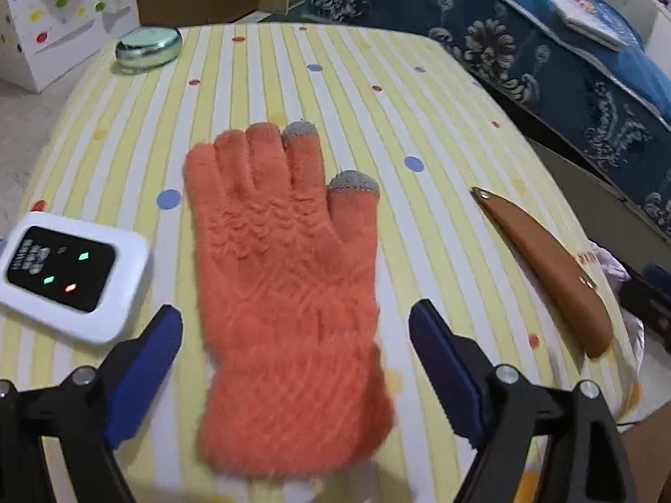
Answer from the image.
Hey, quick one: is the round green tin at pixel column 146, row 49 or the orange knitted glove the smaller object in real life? the round green tin
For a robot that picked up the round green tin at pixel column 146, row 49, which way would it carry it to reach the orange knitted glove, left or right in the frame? right
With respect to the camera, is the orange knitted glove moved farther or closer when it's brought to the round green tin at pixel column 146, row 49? farther
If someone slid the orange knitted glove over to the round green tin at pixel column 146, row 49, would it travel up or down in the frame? up
